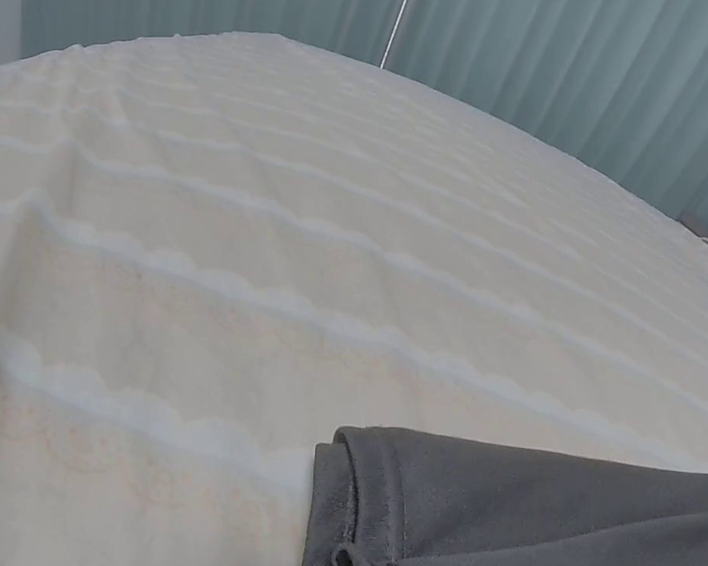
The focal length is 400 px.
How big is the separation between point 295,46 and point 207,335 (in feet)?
3.34

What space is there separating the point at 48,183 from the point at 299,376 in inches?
7.48

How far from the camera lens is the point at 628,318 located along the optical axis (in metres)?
0.31

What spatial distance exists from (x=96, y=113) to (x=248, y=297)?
26.7 centimetres

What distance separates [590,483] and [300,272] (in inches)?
6.53

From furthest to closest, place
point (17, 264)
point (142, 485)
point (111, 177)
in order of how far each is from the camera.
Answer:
1. point (111, 177)
2. point (17, 264)
3. point (142, 485)

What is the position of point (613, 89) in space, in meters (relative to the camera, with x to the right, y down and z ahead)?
(0.898, -0.738, 1.255)

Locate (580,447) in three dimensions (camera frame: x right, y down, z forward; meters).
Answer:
(0.112, 0.076, 0.168)

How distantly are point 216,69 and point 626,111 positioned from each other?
142.2cm

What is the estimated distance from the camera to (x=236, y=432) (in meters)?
0.12

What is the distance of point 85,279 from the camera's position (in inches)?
6.26

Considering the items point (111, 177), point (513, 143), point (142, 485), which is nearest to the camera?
point (142, 485)

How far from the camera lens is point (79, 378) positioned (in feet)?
0.40

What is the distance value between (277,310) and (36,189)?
16.0 centimetres

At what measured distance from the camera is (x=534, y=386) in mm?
193

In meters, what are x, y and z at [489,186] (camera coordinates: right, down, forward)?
(0.151, -0.114, 0.450)

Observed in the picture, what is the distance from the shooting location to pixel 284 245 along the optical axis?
8.71 inches

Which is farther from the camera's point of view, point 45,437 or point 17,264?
point 17,264

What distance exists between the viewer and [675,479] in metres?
0.15

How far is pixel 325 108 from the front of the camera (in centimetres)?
49.8

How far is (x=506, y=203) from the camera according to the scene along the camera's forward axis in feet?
1.39

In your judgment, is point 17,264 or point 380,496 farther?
point 17,264

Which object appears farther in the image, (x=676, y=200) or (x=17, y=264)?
(x=676, y=200)
